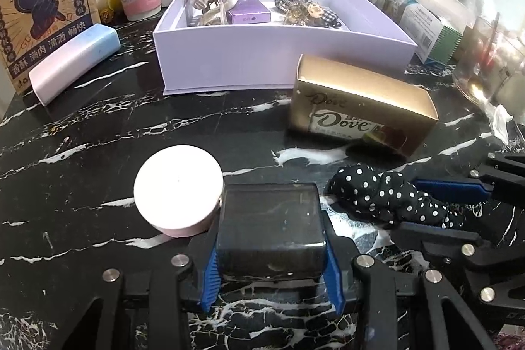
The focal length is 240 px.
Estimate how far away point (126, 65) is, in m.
0.21
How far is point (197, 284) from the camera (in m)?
0.07
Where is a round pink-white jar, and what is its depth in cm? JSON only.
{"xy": [178, 189], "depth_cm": 11.6}
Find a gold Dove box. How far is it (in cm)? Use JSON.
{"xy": [360, 106], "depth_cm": 13.8}
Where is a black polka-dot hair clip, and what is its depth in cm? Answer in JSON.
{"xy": [391, 197], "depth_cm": 12.3}
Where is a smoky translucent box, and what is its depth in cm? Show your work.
Position in the image: (271, 227)
Endpoints: (219, 226), (325, 235)
Size in the image = √((325 - 219)² + (235 - 226)²) = 106 px
Physical size ≈ 4.4 cm
Depth = focal length · physical size / size in the image = 240 · 4.4 / 106 = 10.0 cm
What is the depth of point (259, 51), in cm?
16.8
